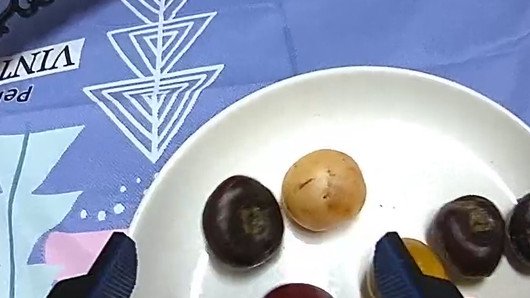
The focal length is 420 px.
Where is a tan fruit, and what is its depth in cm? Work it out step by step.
Location: (323, 189)
Edges: (282, 204), (363, 177)
Size in pixels = √((363 - 282)² + (204 - 177)²) = 85 px
True size ≈ 4.2 cm
Depth = focal length × true size / size in pixels = 420 × 4.2 / 85 = 20.8 cm
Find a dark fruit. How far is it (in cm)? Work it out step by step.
Location: (241, 221)
Edges: (243, 175), (243, 268)
Size in pixels = 268 - 175 = 93 px
True size ≈ 4.5 cm
Depth = focal length × true size / size in pixels = 420 × 4.5 / 93 = 20.3 cm
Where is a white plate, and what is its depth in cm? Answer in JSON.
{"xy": [430, 122], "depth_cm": 23.2}
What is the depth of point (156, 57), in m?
0.308
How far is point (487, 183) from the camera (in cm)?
21.6
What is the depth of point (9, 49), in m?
0.339
